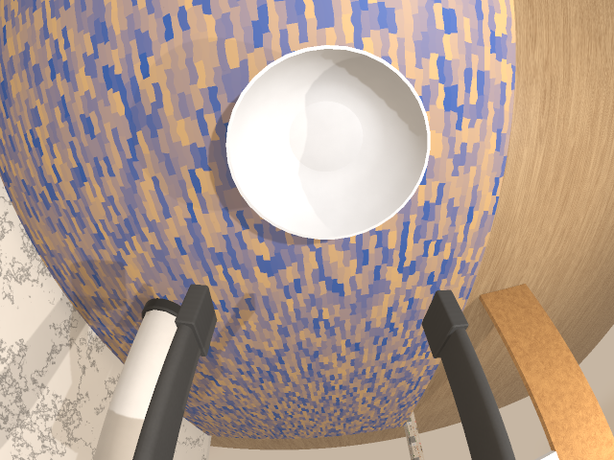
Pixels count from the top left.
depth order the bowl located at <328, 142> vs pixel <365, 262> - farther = pixel <365, 262>
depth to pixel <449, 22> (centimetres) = 20
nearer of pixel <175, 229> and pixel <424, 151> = pixel <424, 151>
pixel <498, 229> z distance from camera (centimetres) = 119
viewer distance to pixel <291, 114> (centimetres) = 26
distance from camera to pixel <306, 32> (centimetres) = 22
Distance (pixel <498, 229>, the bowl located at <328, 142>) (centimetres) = 132
